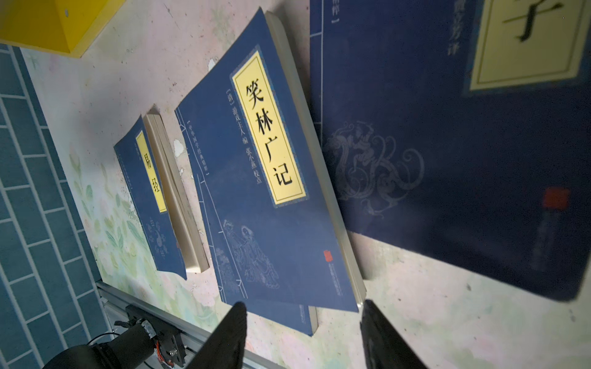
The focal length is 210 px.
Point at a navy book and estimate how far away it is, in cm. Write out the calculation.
Pixel: (280, 246)
Edges: (220, 59), (300, 317)
Size in the image = √((300 − 220)² + (317 − 59)²) = 270 px
True size ≈ 20.8 cm
Distance from the camera = focal length × true size / size in the image = 210 × 20.8 / 270 = 16.2 cm
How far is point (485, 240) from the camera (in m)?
0.104
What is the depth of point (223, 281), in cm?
24.0
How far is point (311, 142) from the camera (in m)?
0.130
